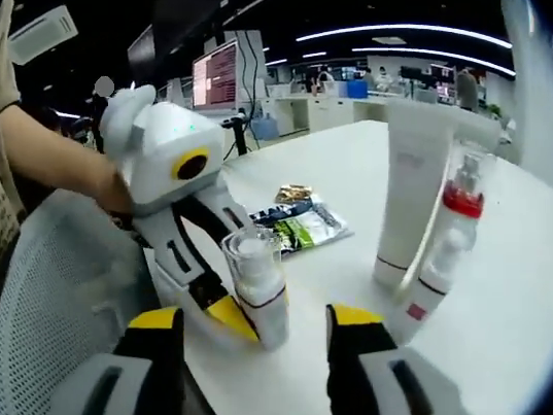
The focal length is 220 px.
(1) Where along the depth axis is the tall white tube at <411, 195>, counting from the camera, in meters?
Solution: 0.156 meters
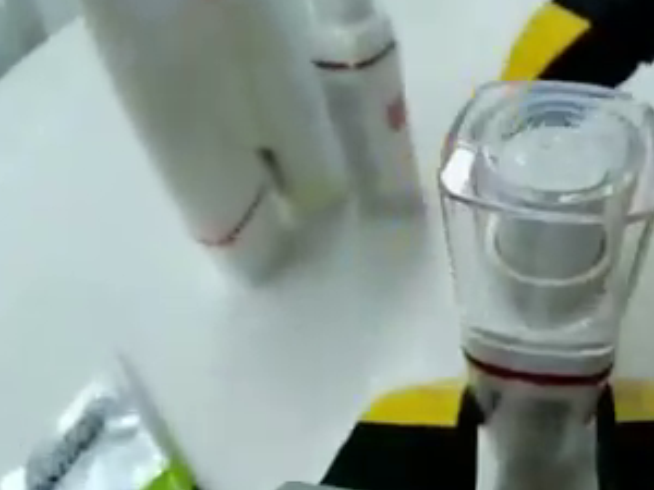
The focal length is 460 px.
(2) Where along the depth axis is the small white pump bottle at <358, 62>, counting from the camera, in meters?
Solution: 0.155 meters
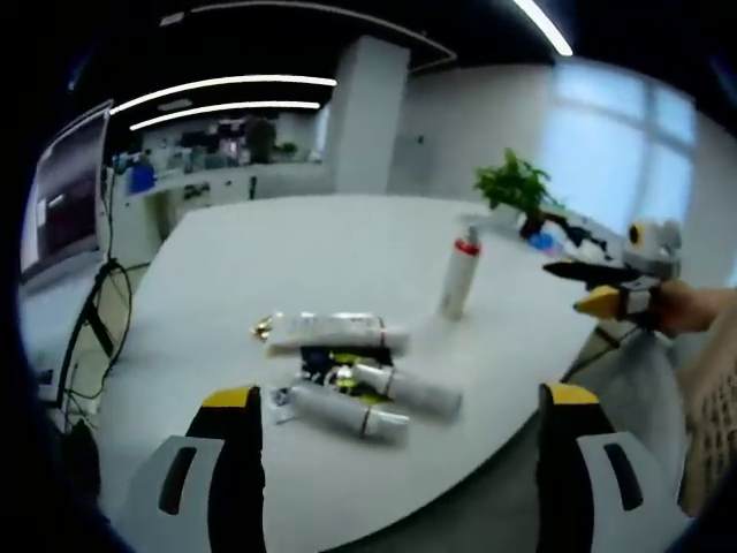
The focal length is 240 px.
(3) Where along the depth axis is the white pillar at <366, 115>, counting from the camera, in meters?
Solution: 2.306 meters
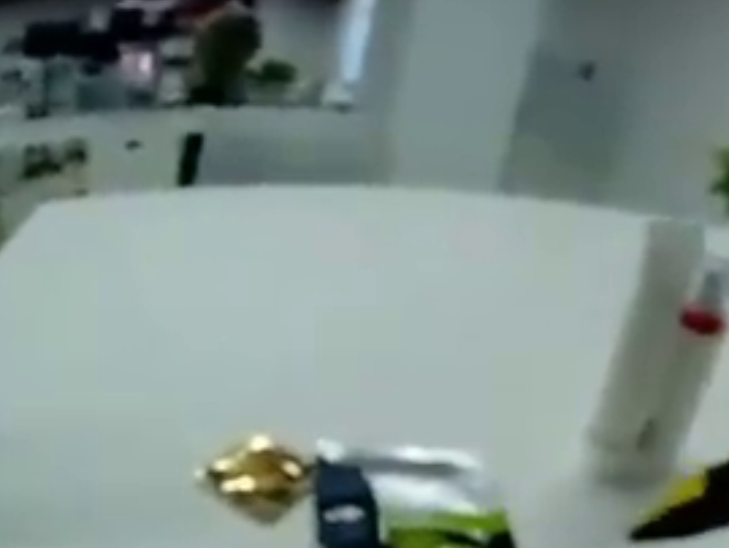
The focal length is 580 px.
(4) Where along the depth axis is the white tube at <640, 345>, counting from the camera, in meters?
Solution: 0.316 meters
